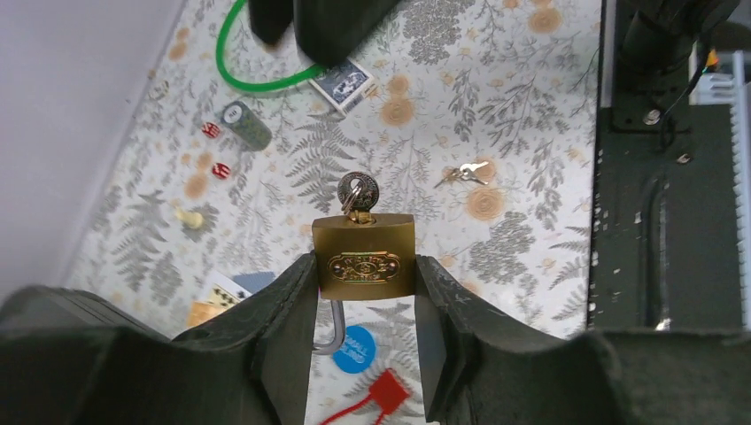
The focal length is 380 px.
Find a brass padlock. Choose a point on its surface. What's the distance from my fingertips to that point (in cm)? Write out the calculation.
Where the fingertips would meet: at (371, 264), depth ≈ 14.9 cm
Brass padlock: at (363, 241), depth ≈ 13.4 cm
Forward = object depth - fingertip depth = 13.4 - 14.9 = -1.5 cm
Right of the fingertips ≈ -0.3 cm
Down from the fingertips ≈ -1.0 cm
Straight-line distance = √(forward² + right² + down²) = √((-1.5)² + (-0.3)² + (-1.0)²) = 1.8 cm
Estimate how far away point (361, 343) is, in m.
0.414
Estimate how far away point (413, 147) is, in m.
0.479
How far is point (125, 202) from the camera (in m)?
0.594
